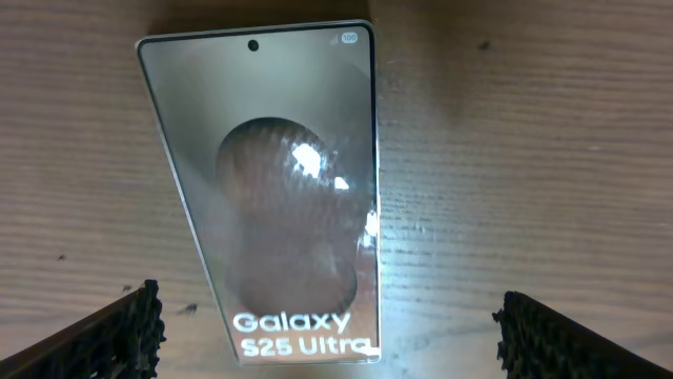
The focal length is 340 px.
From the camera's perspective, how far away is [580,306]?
17.7 centimetres

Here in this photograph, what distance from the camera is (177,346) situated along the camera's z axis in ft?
0.60

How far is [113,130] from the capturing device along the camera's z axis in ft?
0.42

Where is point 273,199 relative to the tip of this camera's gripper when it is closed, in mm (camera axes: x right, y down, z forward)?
(-25, -30, 39)

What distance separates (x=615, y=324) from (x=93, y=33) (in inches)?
10.77

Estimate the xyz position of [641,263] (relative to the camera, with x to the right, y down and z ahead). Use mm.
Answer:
(147, 36, 164)

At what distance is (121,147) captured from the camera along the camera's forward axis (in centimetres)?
13.1

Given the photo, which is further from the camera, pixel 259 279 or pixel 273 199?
pixel 259 279

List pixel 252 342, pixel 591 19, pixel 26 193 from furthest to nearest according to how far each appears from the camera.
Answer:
pixel 252 342 → pixel 26 193 → pixel 591 19

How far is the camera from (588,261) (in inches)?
6.43

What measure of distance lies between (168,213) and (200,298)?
0.05m

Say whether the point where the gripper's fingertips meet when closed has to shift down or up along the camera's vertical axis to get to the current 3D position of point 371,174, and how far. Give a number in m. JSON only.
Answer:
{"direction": "up", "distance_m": 0.040}

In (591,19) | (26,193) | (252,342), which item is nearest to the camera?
(591,19)

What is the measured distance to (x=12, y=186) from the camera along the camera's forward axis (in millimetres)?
137

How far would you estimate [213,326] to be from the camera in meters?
0.18

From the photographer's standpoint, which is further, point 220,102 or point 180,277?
point 180,277

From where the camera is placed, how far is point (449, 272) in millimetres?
164

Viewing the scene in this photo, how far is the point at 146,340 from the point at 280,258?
0.07 meters

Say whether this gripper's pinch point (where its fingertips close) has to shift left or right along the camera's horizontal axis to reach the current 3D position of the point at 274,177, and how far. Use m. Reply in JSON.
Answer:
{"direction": "left", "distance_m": 0.023}

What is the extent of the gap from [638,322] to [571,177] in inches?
4.34

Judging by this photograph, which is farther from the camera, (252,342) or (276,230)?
(252,342)

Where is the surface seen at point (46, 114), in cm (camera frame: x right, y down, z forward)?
(-10.7, -2.8, 12.4)

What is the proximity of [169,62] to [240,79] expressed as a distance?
2.3 centimetres

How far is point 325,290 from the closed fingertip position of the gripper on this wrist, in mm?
62

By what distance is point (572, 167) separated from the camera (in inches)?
5.50

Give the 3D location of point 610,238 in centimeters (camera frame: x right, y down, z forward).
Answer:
(12.6, 2.2, 15.7)

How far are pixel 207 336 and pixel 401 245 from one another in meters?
0.11
